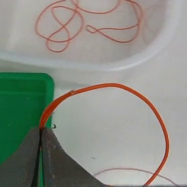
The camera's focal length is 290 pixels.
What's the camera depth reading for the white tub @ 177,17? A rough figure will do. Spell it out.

fourteen inches

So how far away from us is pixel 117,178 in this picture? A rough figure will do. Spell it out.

seventeen inches

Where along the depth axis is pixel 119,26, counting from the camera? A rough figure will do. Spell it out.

twenty inches

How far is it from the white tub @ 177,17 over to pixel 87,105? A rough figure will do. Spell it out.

eight inches

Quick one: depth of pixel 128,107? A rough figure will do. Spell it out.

nineteen inches

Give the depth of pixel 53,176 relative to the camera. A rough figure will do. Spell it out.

three inches

